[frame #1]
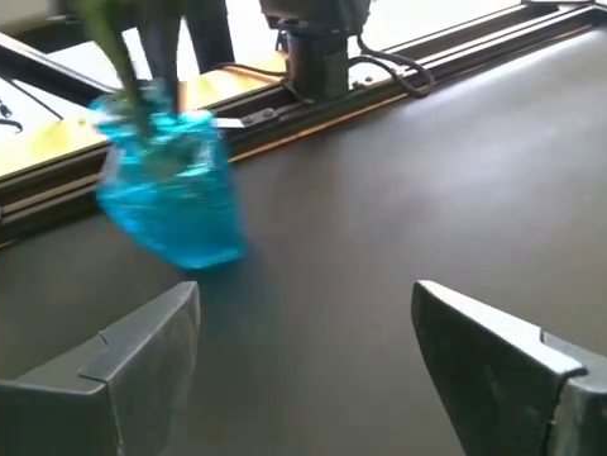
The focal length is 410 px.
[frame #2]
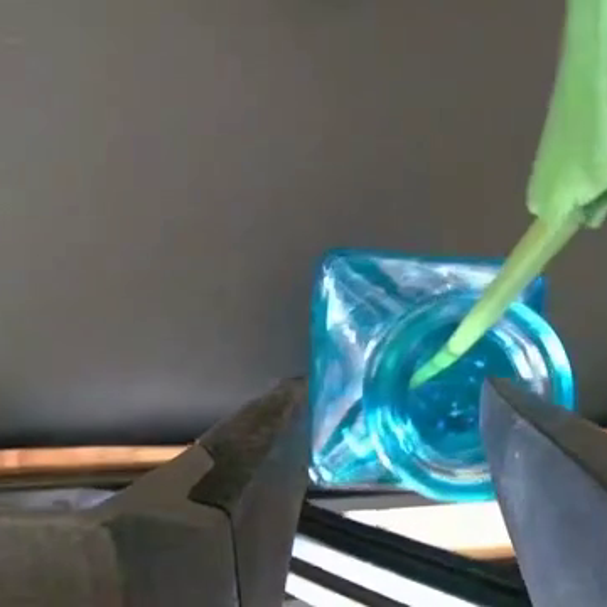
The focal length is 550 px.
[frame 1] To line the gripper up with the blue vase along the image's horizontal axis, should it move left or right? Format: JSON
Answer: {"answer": "left"}
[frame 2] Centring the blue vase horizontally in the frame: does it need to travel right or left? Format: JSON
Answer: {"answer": "left"}
